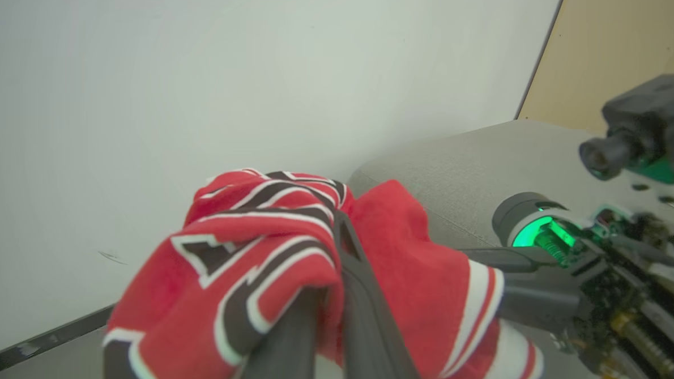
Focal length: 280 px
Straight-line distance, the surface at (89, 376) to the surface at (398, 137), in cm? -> 104.2
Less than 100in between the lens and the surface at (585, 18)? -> Yes.
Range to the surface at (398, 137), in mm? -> 1027
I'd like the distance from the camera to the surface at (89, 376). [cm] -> 51.7
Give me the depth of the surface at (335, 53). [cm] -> 69.2
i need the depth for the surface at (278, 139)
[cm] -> 70.6
